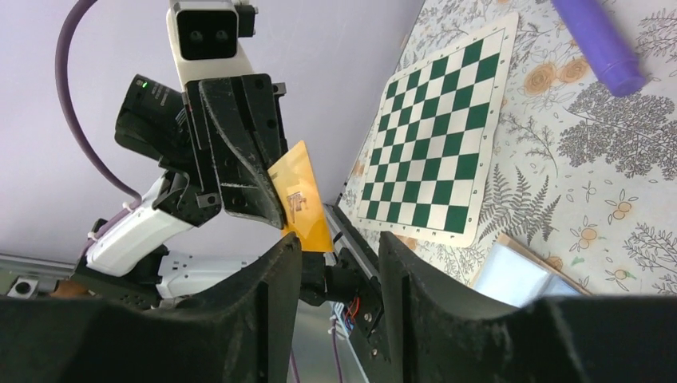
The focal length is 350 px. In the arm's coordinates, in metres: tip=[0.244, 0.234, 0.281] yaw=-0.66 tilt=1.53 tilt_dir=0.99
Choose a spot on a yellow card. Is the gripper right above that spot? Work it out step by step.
Yellow card: pixel (292, 177)
Where the gripper would land: (659, 319)
Gap right in the picture ≈ -0.031 m
Gap up in the picture ≈ 0.048 m
Picture right, in the arm's axes = (cos(yaw), sin(yaw)) = (cos(-0.66), sin(-0.66)) = (0.790, -0.613)
Picture up, in the arm's axes = (-sin(yaw), cos(yaw)) = (0.613, 0.790)
Move = gap right × picture right + gap up × picture up = -0.031 × (0.790, -0.613) + 0.048 × (0.613, 0.790) = (0.005, 0.057) m
New position = tip + move = (0.244, 0.234) + (0.005, 0.057) = (0.249, 0.291) m
Length of the move = √(0.005² + 0.057²) = 0.057 m
Lined up (within 0.02 m)? 0.057 ≥ 0.02, so no
